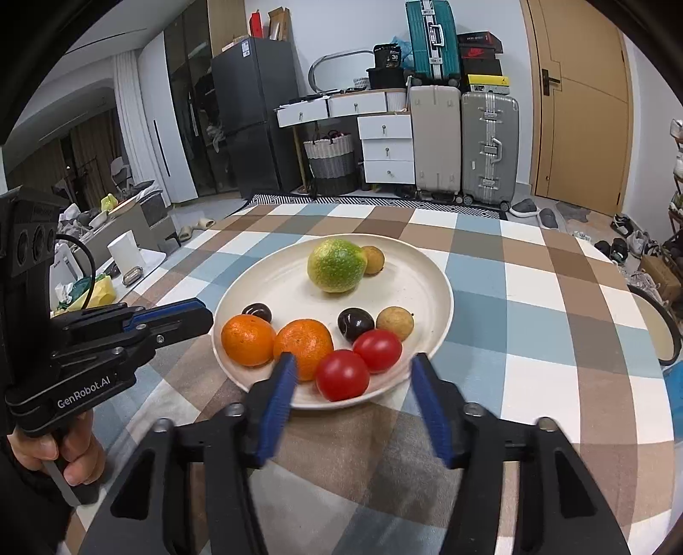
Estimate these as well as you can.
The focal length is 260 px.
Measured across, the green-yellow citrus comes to 1.9 in.
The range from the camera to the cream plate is 8.7 in.
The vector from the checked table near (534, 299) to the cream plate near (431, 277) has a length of 4.2 in.
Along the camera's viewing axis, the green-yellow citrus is 8.3 in out.
